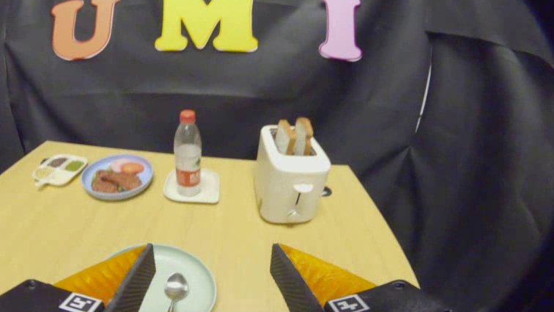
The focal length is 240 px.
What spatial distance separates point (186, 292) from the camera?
0.983 ft

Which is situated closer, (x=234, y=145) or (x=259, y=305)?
(x=259, y=305)

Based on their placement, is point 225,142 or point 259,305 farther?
point 225,142

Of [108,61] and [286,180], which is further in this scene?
[108,61]

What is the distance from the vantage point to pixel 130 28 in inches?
22.53

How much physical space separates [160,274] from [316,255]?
0.296 meters

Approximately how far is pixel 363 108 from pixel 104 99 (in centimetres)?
96.1

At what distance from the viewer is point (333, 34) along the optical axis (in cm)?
70.6

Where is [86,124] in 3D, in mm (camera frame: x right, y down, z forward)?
(-715, -135, 679)

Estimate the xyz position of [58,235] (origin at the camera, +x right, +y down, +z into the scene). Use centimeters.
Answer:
(-43.9, 20.9, 30.5)

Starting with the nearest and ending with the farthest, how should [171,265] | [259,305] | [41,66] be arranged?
[259,305], [171,265], [41,66]

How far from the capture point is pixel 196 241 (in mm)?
420

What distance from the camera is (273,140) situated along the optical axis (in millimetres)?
571

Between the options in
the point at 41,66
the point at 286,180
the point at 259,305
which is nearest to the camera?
the point at 259,305

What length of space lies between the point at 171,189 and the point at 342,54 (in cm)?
73.9

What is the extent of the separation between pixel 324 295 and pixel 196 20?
0.830 metres

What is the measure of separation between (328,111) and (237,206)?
0.518 metres

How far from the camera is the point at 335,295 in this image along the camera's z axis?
9.0 centimetres

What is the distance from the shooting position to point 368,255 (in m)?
0.441

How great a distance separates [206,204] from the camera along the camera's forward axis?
0.527 m

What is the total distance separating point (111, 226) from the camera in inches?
15.32

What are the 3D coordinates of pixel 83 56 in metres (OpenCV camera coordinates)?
(-0.673, -0.420, 0.564)

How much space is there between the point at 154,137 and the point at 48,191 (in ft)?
1.465
